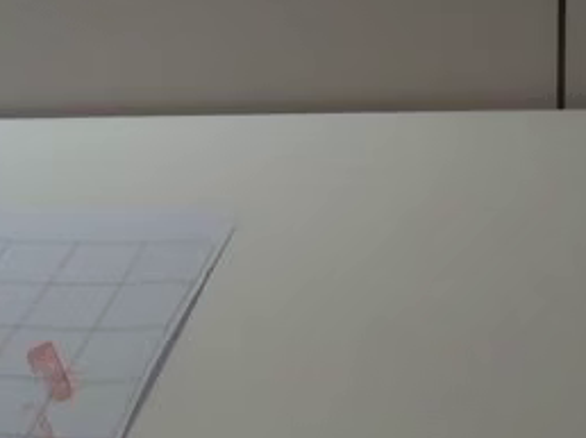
Question: how far away is pixel column 280, row 278 from the camera in this shot
Answer: ~416 mm

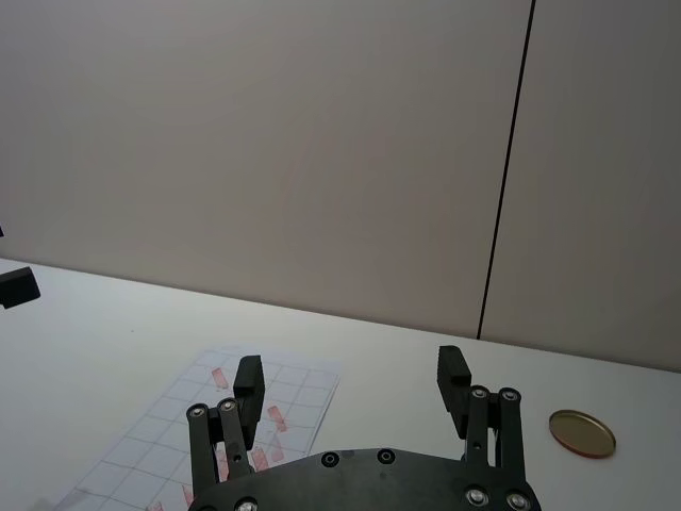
Question: how far away is pixel column 341, row 310 from the camera in this shot
Answer: ~647 mm

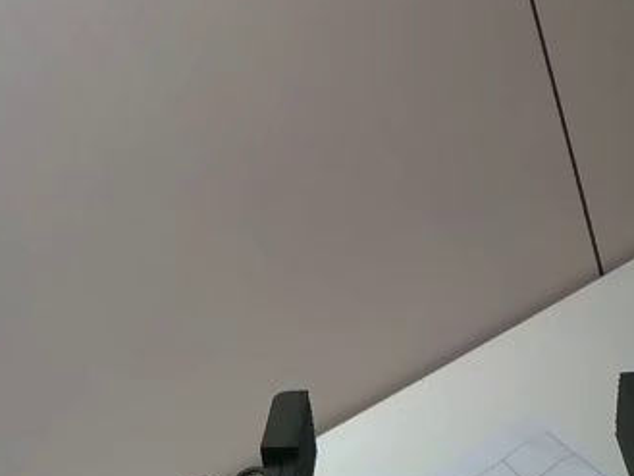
Question: how far away is pixel column 184, row 184 from the camera in this shot
Answer: ~507 mm

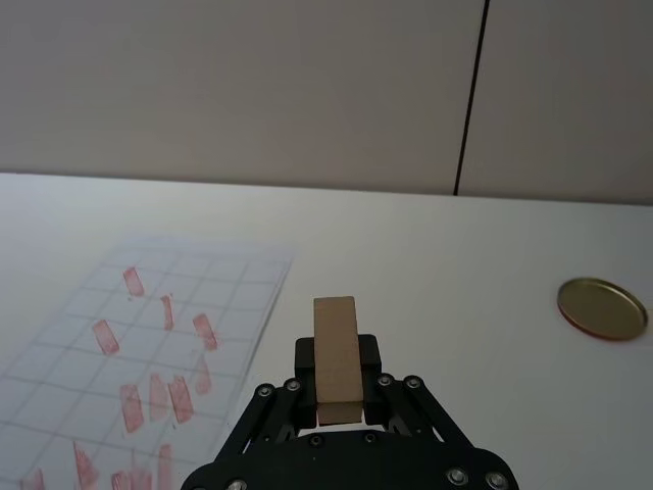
Question: how far away is pixel column 550, row 350 from the camera in this shot
Answer: ~297 mm

